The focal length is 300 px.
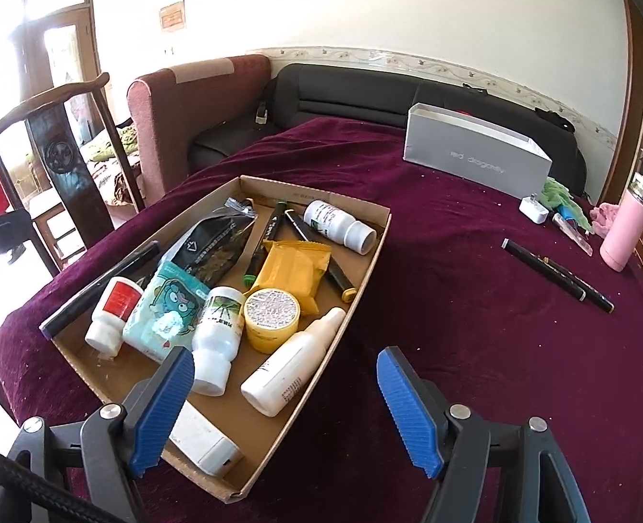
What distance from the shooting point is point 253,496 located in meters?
0.136

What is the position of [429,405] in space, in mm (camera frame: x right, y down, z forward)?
(33, 41, 75)

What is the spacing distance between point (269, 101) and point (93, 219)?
4.090 feet

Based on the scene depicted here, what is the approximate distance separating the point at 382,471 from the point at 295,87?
68.26 inches

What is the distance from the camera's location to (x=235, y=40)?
5.128 feet

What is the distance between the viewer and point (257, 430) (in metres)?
0.169

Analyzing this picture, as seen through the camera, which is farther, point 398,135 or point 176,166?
point 176,166

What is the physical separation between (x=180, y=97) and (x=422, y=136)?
114.3 centimetres

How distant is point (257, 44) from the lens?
154.7 cm

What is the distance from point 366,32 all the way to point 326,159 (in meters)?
1.426

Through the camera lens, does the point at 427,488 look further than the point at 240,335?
No

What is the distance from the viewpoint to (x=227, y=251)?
0.869 feet

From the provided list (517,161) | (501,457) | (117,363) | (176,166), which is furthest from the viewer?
(176,166)

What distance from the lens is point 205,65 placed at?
1172mm

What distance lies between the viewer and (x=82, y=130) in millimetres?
1986

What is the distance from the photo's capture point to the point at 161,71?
0.978 metres

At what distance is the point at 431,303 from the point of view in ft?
0.884

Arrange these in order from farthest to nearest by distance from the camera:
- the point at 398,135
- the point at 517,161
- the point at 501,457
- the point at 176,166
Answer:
the point at 176,166, the point at 398,135, the point at 517,161, the point at 501,457

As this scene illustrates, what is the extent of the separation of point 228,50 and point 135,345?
7.150 feet

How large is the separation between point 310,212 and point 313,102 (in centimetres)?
141.5

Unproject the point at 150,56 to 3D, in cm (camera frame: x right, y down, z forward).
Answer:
(-137.5, -180.2, 177.2)

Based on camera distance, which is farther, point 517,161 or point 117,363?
point 517,161

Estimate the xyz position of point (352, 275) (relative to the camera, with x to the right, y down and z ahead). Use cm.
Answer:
(3.0, 1.3, 28.5)
